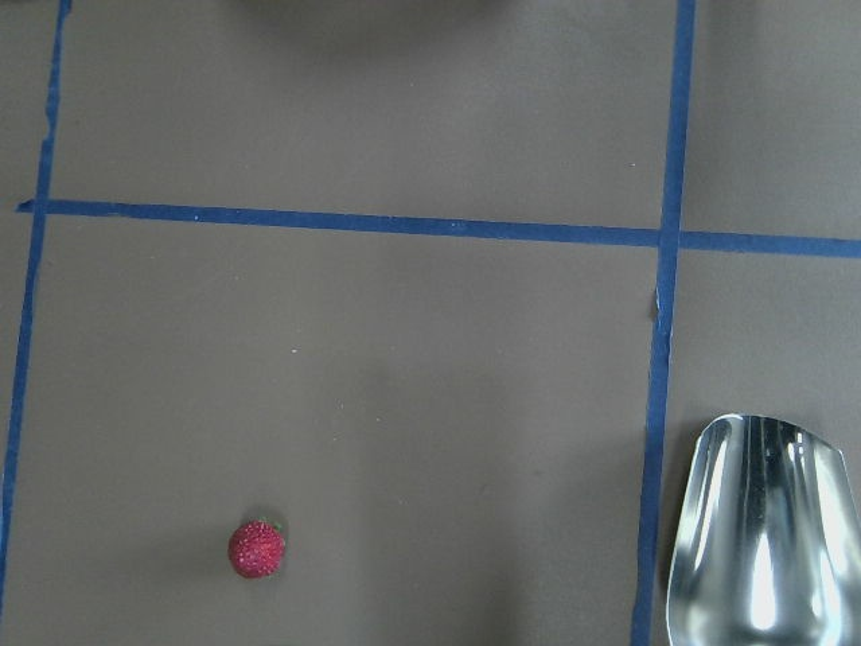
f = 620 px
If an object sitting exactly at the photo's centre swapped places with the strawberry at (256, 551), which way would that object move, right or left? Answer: Left.
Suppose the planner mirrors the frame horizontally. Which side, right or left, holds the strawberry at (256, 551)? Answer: Right.
